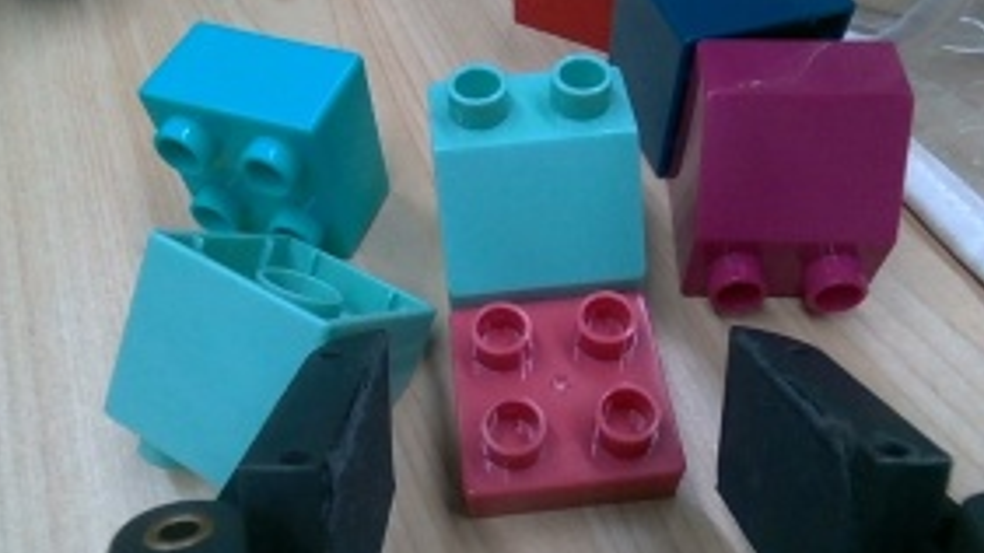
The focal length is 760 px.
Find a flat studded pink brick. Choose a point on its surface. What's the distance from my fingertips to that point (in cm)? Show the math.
Where the fingertips would meet: at (556, 377), depth ≈ 11.2 cm
Flat studded pink brick: at (562, 397), depth ≈ 11.3 cm
Forward = object depth − fingertip depth = 11.3 − 11.2 = 0.1 cm
Right of the fingertips ≈ 0.1 cm
Down from the fingertips ≈ 0.3 cm
Distance = √(forward² + right² + down²) = √(0.1² + 0.1² + 0.3²) = 0.3 cm
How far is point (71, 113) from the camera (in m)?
0.165
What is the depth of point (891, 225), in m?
0.118
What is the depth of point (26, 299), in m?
0.138
